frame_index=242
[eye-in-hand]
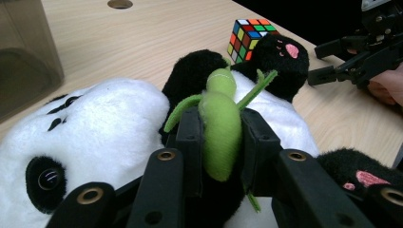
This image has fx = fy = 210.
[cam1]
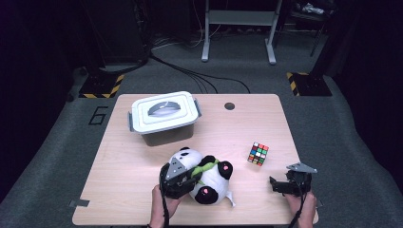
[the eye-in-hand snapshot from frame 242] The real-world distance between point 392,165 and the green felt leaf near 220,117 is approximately 27.7 cm.
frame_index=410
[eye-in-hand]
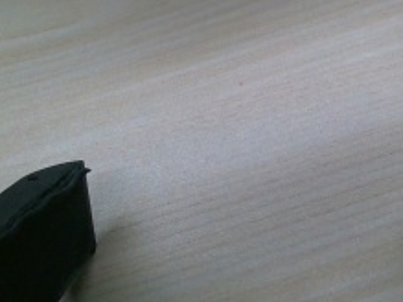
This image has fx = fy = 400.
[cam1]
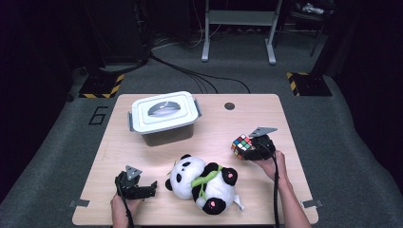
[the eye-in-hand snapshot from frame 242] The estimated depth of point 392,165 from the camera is 24.7 cm.
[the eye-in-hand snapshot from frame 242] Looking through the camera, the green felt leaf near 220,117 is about 9.3 cm away.
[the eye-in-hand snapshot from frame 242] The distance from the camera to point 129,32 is 35.9 cm.
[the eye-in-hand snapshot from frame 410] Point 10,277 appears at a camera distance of 6.5 cm.
